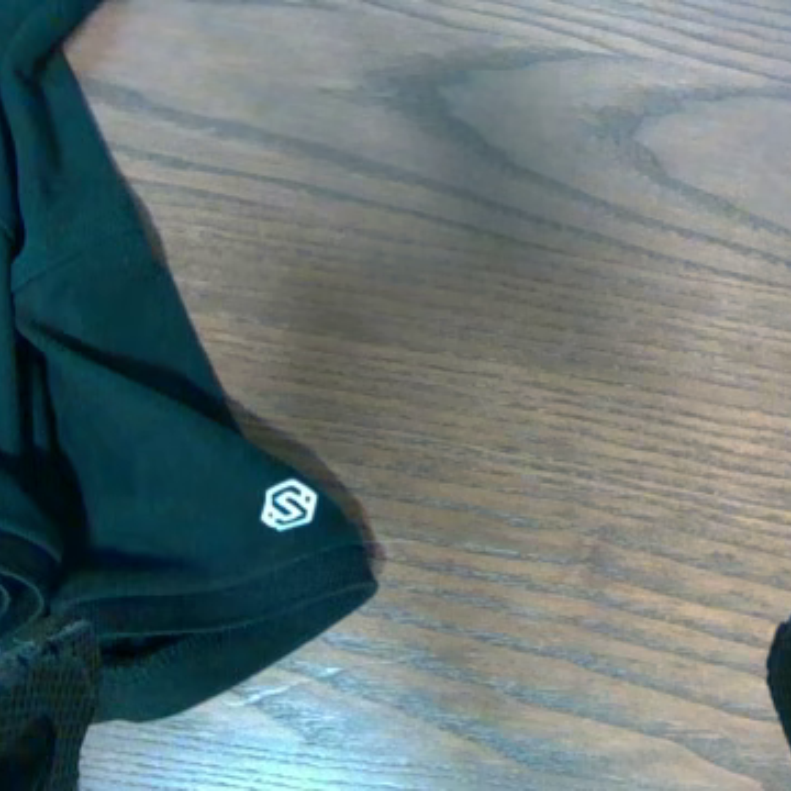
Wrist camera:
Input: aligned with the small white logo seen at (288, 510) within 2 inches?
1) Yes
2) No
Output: 2) No
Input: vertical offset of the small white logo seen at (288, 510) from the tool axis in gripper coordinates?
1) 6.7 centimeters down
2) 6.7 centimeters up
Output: 1) 6.7 centimeters down
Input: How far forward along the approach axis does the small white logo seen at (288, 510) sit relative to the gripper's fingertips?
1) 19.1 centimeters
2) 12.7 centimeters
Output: 2) 12.7 centimeters
